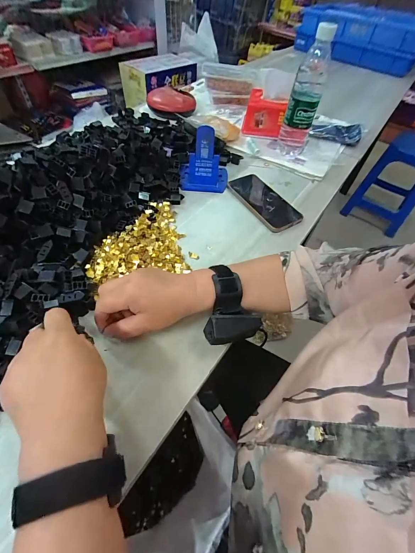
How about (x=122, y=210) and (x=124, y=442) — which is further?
(x=122, y=210)

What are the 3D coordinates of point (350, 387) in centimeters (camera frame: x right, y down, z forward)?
(12.7, 9.9, 22.8)

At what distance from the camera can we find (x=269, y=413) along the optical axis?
0.297m

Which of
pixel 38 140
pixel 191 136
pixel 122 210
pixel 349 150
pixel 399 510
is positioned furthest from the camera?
pixel 38 140

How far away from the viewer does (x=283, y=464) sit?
232 millimetres

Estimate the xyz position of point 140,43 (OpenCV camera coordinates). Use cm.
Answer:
(-45.2, -158.0, 174.2)

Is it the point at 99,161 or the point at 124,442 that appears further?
the point at 99,161

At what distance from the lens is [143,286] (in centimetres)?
30.0

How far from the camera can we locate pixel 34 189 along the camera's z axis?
370 millimetres

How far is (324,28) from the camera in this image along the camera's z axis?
443mm

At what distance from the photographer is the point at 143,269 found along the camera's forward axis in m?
0.325

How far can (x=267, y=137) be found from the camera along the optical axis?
0.647 metres

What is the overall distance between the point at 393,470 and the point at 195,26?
2.791 meters

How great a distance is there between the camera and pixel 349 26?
3.294 ft

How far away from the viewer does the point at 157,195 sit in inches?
19.01

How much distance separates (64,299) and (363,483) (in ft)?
1.112

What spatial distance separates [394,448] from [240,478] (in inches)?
6.55

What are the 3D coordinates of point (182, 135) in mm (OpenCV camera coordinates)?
(-57, -317, 580)

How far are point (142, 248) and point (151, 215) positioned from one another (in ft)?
0.294

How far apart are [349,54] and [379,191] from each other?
770 mm

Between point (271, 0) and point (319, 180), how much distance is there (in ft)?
7.991

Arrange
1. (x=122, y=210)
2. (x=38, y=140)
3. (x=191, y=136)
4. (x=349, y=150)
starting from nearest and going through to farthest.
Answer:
(x=122, y=210)
(x=191, y=136)
(x=349, y=150)
(x=38, y=140)

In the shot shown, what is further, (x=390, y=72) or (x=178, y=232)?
(x=390, y=72)
